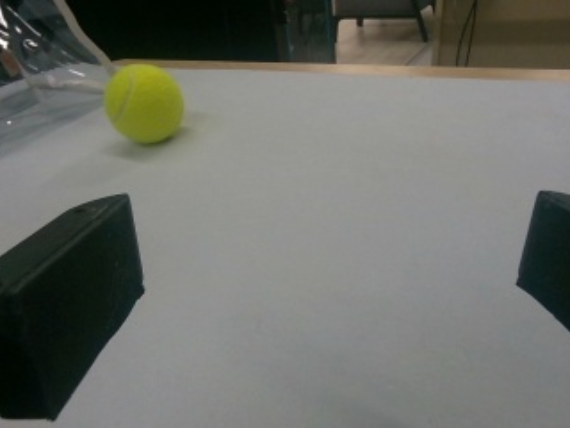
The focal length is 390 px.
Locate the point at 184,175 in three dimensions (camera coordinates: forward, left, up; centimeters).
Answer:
(30.0, 7.7, 2.9)

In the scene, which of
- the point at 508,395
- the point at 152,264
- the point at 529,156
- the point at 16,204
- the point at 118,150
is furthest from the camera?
the point at 118,150

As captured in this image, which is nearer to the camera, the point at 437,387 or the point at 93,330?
the point at 93,330

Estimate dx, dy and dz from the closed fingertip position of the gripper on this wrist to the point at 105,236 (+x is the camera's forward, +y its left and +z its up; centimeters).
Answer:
(-3.5, 4.9, 0.2)

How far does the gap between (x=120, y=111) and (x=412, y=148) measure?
234mm

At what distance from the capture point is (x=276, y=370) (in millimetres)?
155

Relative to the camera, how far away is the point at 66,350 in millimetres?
66

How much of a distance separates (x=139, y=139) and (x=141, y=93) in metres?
0.041

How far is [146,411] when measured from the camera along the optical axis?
15.1cm

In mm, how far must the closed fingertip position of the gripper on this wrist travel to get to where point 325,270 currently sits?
87

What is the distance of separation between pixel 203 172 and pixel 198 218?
6.1cm

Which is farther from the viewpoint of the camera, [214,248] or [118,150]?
[118,150]

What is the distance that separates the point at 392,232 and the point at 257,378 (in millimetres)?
105

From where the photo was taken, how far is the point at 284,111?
379 mm

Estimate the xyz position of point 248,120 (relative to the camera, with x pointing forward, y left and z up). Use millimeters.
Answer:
(373, 34, 90)

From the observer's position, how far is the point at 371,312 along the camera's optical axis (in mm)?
169

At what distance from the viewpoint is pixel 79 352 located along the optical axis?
0.068m

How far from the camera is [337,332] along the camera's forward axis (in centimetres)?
16.4

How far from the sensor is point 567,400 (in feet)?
0.412

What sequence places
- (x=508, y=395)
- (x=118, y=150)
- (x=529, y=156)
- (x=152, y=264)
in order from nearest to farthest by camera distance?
(x=508, y=395) → (x=152, y=264) → (x=529, y=156) → (x=118, y=150)

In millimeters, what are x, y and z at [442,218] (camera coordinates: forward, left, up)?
(212, -88, -2)

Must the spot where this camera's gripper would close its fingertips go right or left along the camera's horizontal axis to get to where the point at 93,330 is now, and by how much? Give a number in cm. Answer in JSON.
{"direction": "left", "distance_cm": 4.9}

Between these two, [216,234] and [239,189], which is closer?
[216,234]

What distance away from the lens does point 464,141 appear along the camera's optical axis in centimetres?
27.6

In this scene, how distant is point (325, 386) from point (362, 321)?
0.109 ft

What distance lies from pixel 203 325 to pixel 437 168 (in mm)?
177

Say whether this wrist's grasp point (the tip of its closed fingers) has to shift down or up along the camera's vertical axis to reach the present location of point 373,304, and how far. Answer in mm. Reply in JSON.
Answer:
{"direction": "down", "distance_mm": 34}
